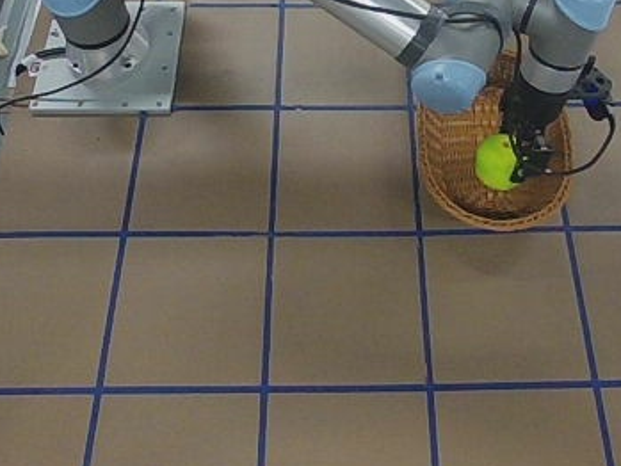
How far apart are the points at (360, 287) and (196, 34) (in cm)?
58.4
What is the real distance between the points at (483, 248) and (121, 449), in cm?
60.6
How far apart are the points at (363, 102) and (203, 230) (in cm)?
36.2
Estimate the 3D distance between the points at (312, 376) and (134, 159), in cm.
47.7
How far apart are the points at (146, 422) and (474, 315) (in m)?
0.500
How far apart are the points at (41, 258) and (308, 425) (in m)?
0.497
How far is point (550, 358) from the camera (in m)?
0.965
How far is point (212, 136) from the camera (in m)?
1.157
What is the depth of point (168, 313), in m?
1.004
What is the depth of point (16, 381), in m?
0.953
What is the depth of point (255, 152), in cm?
114.3
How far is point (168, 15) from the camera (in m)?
1.277
